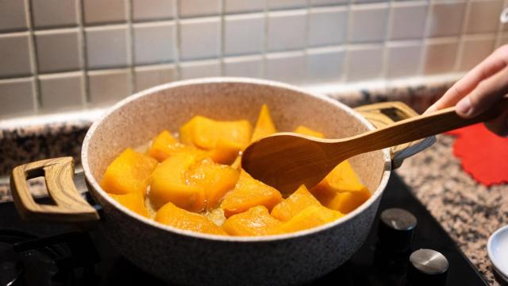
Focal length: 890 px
**Question:** From the camera, how far is the wooden spoon head?
A: 35.0 cm
B: 52.2 cm
C: 78.0 cm
**Answer:** C

**Question:** Does the camera see the wooden pot handle at (x=55, y=191) at a greater distance than the diced squash at (x=216, y=133)?
A: Yes
B: No
**Answer:** B

**Question:** Please compare the point at (x=477, y=233) and the pot rim and say which is nearer to the camera.
A: the point at (x=477, y=233)
B: the pot rim
**Answer:** B

**Question:** Find the depth of the point at (x=482, y=233).
A: 184.7 cm
B: 124.8 cm
C: 84.3 cm
**Answer:** C

**Question:** distance camera the point at (x=406, y=175)
A: 46.6 cm
B: 92.4 cm
C: 23.5 cm
D: 183.1 cm
**Answer:** B

